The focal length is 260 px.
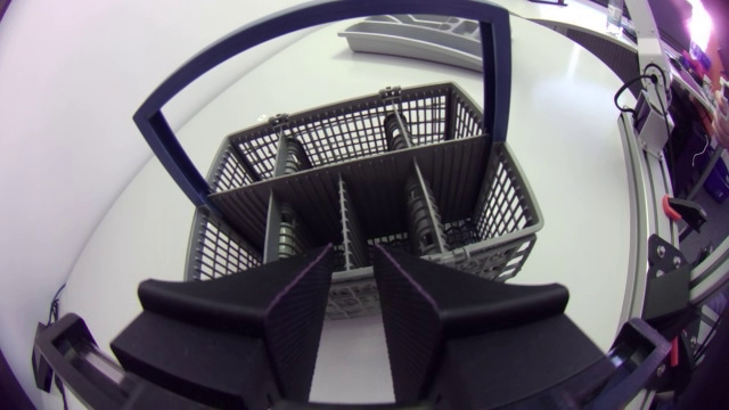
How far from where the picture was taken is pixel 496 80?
0.118 m

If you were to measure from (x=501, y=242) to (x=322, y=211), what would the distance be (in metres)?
0.129

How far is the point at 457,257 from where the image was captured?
0.123 meters

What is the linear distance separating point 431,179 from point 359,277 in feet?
0.293

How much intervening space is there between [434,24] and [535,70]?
0.296 metres

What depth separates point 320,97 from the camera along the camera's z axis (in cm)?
45.4

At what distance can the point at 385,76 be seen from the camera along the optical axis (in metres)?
0.455

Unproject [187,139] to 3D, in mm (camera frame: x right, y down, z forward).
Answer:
(-380, -106, 496)

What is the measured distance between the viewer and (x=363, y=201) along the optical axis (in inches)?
7.61

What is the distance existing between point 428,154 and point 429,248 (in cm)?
6.2

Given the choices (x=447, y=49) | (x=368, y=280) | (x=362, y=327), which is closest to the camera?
(x=368, y=280)

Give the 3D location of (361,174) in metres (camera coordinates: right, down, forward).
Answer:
(0.005, -0.007, 0.174)

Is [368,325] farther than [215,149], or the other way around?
[215,149]

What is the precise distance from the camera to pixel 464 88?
387mm

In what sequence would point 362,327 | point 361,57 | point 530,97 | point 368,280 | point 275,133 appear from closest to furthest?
point 368,280 → point 362,327 → point 275,133 → point 530,97 → point 361,57

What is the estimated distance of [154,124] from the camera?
11.6 centimetres

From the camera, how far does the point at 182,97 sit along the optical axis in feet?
1.751

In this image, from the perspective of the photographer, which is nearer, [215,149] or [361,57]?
[215,149]

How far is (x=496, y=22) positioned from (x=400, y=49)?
43.6cm

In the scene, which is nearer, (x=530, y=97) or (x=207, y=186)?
(x=207, y=186)

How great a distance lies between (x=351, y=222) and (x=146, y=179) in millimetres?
548

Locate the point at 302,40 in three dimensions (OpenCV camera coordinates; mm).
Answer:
(-164, -465, 722)

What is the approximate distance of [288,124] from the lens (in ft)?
0.721
